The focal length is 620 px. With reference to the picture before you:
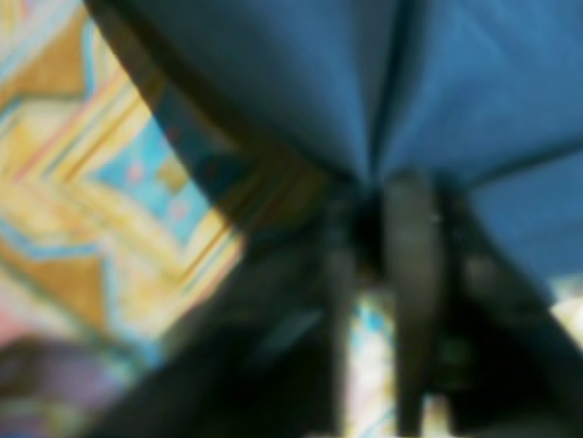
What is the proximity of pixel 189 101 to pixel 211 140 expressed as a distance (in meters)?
0.011

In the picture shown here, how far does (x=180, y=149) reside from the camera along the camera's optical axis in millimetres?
162

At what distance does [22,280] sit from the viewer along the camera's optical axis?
155mm

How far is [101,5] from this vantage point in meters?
0.159

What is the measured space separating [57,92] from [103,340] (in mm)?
60

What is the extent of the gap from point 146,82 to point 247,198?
0.121ft

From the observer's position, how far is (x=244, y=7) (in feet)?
0.463

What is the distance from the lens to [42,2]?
158 millimetres

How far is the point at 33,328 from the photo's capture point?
0.508 feet

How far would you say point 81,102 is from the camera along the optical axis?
0.159 m

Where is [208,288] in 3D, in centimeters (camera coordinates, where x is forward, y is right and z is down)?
(16.1, -2.0, 1.8)

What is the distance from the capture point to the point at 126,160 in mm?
160

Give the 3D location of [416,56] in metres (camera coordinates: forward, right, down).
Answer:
(0.140, 0.029, -0.037)

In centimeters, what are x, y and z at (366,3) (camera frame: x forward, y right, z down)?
(14.1, 1.7, -4.8)

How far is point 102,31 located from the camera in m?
0.159
